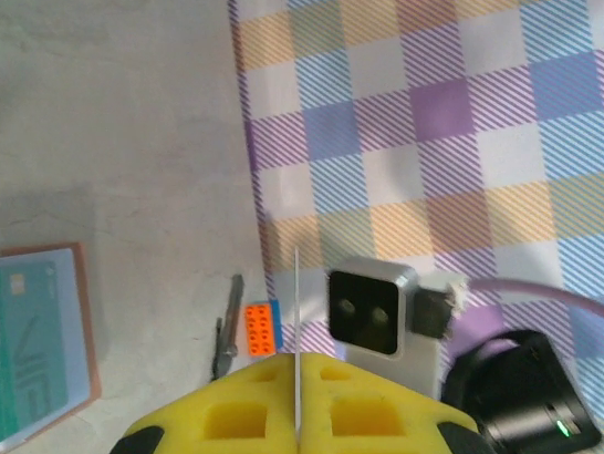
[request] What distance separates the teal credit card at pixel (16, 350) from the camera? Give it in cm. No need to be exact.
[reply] 22 cm
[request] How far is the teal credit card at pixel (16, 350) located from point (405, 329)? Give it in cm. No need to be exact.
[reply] 20 cm
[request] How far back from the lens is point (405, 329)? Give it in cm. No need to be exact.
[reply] 21 cm
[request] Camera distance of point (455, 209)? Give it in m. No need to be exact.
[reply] 0.67 m
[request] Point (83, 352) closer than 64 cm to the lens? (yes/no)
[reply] Yes
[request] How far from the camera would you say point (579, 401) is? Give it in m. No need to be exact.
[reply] 0.23 m
